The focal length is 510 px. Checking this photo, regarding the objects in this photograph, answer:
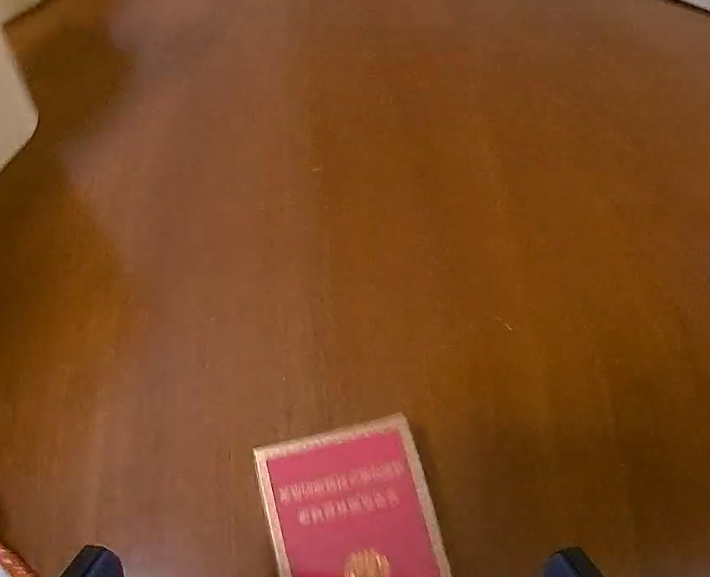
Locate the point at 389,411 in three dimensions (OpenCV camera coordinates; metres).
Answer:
(0.014, 0.050, 0.209)

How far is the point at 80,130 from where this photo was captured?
0.31 m

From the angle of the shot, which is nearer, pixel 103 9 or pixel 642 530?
pixel 642 530

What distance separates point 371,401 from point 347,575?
0.248 feet

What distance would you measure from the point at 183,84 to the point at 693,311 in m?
0.36

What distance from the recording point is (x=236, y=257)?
0.820 feet

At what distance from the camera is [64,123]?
320 millimetres

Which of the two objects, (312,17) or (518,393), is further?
(312,17)

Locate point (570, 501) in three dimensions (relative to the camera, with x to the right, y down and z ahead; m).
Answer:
(0.091, 0.084, 0.188)

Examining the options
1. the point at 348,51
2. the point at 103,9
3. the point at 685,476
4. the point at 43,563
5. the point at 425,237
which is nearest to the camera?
the point at 43,563

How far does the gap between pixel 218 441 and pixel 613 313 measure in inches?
7.87

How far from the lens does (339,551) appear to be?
15.8 centimetres

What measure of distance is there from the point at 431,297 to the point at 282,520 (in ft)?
0.41

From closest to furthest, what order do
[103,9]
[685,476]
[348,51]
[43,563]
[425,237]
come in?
1. [43,563]
2. [685,476]
3. [425,237]
4. [348,51]
5. [103,9]

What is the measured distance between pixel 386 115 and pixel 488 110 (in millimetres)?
70

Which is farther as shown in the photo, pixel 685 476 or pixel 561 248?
pixel 561 248

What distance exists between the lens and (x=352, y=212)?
0.27 m

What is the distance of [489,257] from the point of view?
255 millimetres

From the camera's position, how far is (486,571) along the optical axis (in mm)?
173

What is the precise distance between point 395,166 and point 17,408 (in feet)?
0.77

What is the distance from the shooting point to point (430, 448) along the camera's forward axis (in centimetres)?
20.0

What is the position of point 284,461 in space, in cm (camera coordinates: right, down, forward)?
(-2.5, 6.1, 17.6)

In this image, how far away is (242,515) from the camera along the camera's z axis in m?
0.18
